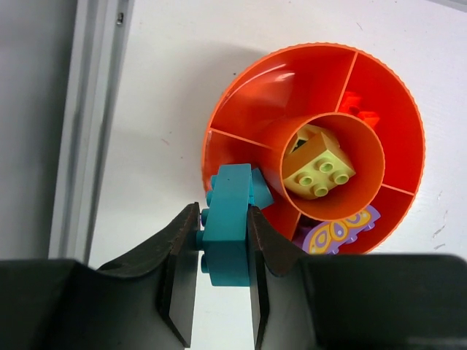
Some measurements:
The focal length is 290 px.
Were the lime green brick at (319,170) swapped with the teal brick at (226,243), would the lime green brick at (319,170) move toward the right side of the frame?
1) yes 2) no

2) no

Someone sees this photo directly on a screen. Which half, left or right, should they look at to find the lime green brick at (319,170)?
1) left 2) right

2) right

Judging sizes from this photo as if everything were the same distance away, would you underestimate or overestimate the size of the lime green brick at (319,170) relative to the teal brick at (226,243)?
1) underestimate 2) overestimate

1) underestimate

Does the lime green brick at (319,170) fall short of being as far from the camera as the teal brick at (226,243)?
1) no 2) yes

1) no

